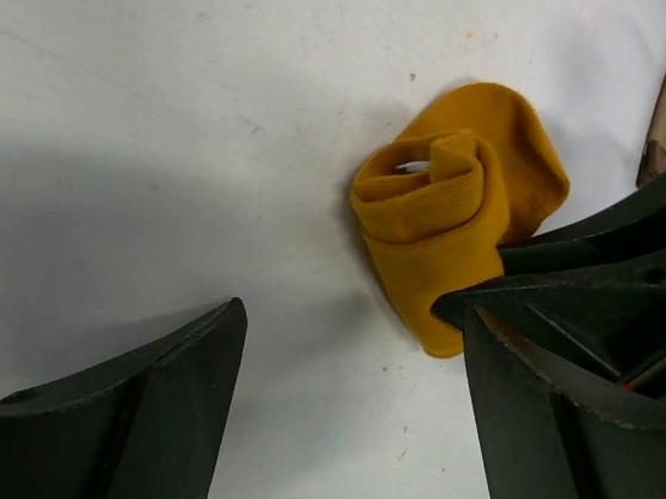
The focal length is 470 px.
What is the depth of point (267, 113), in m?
0.147
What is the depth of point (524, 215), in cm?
23.6
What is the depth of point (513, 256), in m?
0.196
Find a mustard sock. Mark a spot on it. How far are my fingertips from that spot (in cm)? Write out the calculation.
Where the fingertips would meet: pixel (352, 315), depth ≈ 14.9 cm
Mustard sock: pixel (435, 223), depth ≈ 15.9 cm
Forward = object depth - fingertip depth = 15.9 - 14.9 = 1.0 cm
Right of the fingertips ≈ 2.8 cm
Down from the fingertips ≈ -3.0 cm
Distance = √(forward² + right² + down²) = √(1.0² + 2.8² + (-3.0)²) = 4.2 cm
